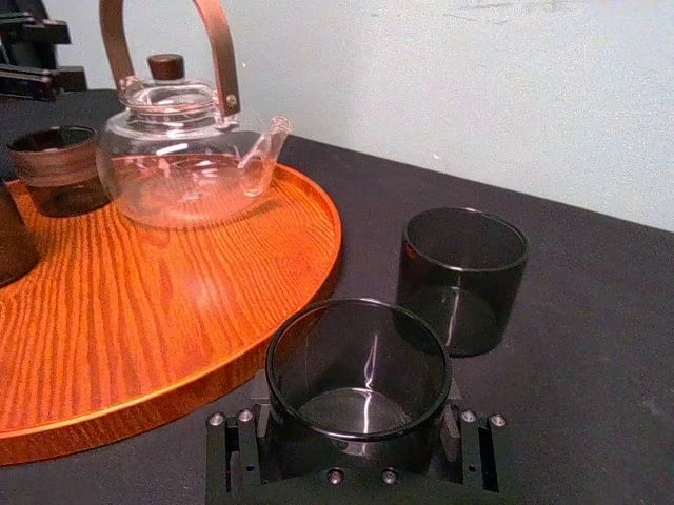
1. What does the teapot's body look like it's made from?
The teapot's body looks like it's made of clear glass.
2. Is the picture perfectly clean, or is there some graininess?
The picture looks somewhat grainy, with visible speckling on the pale wall.
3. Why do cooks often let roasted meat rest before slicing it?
Resting helps the meat hold on to more of its juices when it's cut.
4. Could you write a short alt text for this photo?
A gripper holds a dark see-through cup beside another like it, near a round tray with a clear teapot.
5. What's the z-distance of the matte black table seen at (590, 358) from the camera (centimeters)? Round it. Number only.
23
6. How far is the spot at (458, 135) from the spot at (534, 34) (centimeters)? Round it. Number only.
11
7. Can you measure the matte black table seen at (590, 358) to the tray seen at (158, 317) (centimeters)? Round it. Number only.
25
